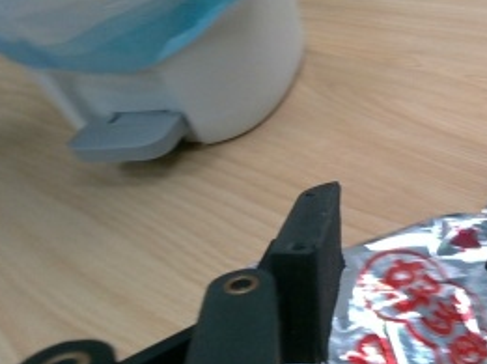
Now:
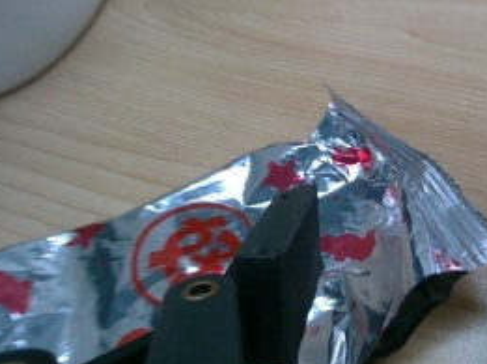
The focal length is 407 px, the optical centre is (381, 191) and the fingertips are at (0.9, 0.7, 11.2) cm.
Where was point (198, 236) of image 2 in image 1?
[406, 274]
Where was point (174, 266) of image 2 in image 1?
[393, 293]
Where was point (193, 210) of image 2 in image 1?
[399, 254]
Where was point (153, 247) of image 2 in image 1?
[375, 277]
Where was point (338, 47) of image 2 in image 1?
out of view
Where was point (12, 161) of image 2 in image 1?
[239, 193]
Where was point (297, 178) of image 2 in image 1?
[476, 243]
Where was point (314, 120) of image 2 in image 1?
[478, 198]
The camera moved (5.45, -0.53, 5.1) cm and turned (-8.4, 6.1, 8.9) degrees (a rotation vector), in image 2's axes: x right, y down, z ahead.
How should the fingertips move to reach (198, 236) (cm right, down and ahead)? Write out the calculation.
Match in image 1: (406, 274)
Lens distortion: small
Without the rotation = (406, 274) rotated by (8.4, -6.1, -8.9) degrees = (370, 212)
Parallax in x = 370 − 198 = 172 px
Pixels from centre = 370 − 381 = -11 px
Depth = (focal length × move right − pixels from centre × move ahead) ÷ parallax = (407 × 5.45 − (-11) × 5.1) ÷ 172 = (2218.15 − (-56.1)) ÷ 172 = 2274.25 ÷ 172 = 13.2 cm
Right of the camera = (x − centre x) × depth ÷ focal length = (198 − 381) × 13.2 ÷ 407 = -5.9 cm
Down from the camera = (y − centre y) × depth ÷ focal length = (236 − 191) × 13.2 ÷ 407 = 1.5 cm
From the fingertips = (right, down, depth) − fingertips = (-5.9, 1.5, 13.2) − (0.9, 0.7, 11.2) = (-6.8, 0.8, 2.0) cm
Between the fingers? no
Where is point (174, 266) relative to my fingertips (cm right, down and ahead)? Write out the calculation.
Match in image 1: (393, 293)
Lens distortion: small
Without the rotation = (393, 293) rotated by (8.4, -6.1, -8.9) degrees = (361, 232)
Parallax in x = 361 − 174 = 187 px
Pixels from centre = 361 − 381 = -20 px
Depth = (focal length × move right − pixels from centre × move ahead) ÷ parallax = (407 × 5.45 − (-20) × 5.1) ÷ 187 = (2218.15 − (-102)) ÷ 187 = 2320.15 ÷ 187 = 12.4 cm
Right of the camera = (x − centre x) × depth ÷ focal length = (174 − 381) × 12.4 ÷ 407 = -6.3 cm
Down from the camera = (y − centre y) × depth ÷ focal length = (266 − 191) × 12.4 ÷ 407 = 2.3 cm
From the fingertips = (right, down, depth) − fingertips = (-6.3, 2.3, 12.4) − (0.9, 0.7, 11.2) = (-7.2, 1.6, 1.2) cm
Between the fingers? no
